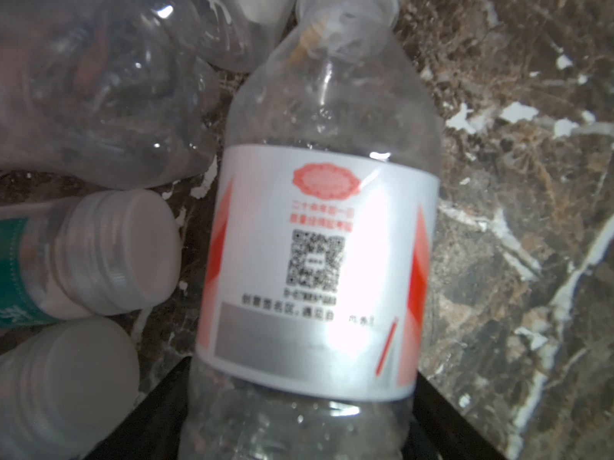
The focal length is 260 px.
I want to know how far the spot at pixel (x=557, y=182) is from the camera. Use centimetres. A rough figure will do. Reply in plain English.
The camera is 12cm from the spot at pixel (x=557, y=182).

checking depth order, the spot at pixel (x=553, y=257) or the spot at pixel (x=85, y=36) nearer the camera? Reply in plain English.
I'd say the spot at pixel (x=85, y=36).

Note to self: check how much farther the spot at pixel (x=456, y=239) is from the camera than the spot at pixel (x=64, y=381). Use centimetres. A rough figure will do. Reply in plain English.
Depth difference is 4cm.

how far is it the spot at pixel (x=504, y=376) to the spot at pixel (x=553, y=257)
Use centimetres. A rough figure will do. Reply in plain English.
Around 5cm.

